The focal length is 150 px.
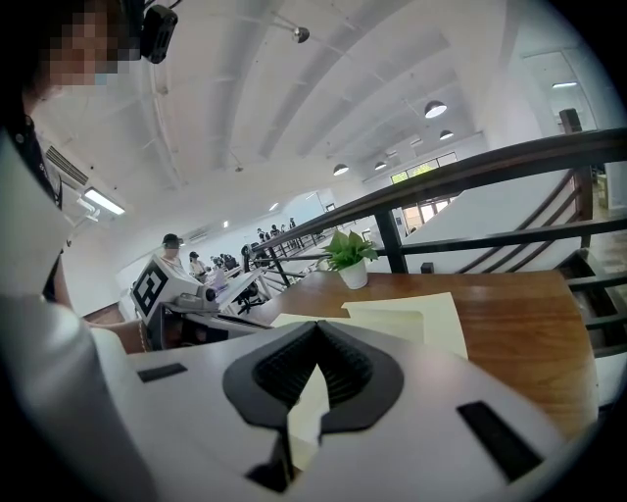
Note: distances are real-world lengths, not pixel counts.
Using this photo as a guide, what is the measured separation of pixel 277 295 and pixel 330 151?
5339mm

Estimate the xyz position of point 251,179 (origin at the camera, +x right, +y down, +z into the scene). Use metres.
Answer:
(-1.893, -2.026, 3.896)

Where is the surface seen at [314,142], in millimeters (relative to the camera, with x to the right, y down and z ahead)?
(-40, -3218, 3914)

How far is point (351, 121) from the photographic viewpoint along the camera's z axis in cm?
327.4

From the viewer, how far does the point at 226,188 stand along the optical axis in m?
3.638

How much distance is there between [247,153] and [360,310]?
451.4cm

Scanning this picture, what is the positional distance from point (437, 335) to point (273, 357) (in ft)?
0.760

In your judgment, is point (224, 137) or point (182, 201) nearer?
point (224, 137)

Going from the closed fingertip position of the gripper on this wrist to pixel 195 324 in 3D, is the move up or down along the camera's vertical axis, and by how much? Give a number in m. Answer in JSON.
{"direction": "down", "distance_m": 0.022}

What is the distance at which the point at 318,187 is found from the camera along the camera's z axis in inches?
194.11

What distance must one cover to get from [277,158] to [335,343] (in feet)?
16.579

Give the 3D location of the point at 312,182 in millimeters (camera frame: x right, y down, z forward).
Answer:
(-144, -2264, 4794)

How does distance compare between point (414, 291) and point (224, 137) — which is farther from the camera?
point (224, 137)

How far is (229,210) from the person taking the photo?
382.0cm

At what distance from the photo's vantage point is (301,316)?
0.474m

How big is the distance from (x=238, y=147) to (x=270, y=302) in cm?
400.2

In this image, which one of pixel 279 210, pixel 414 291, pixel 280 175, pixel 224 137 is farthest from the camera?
pixel 279 210

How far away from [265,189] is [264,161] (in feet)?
2.868

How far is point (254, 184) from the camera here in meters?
3.978

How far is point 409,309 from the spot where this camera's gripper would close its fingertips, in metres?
0.231

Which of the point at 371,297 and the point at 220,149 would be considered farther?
the point at 220,149

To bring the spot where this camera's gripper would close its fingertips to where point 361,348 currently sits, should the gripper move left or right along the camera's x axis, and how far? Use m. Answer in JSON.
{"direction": "right", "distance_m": 0.030}

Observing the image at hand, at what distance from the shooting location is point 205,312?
15.0cm

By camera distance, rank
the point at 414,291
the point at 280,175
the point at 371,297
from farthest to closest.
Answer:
the point at 280,175, the point at 371,297, the point at 414,291

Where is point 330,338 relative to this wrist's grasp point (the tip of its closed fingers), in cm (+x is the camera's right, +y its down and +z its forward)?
(1.6, 0.2, -2.3)

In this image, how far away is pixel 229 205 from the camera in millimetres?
3788

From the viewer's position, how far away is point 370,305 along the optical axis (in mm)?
306
